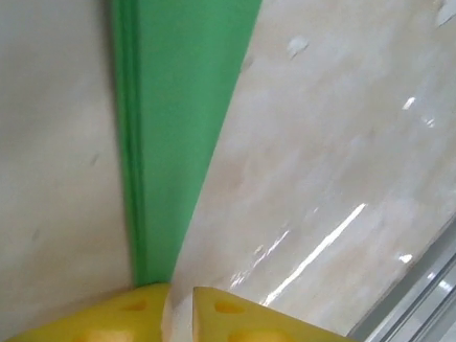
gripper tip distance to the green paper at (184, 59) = 0.06 m
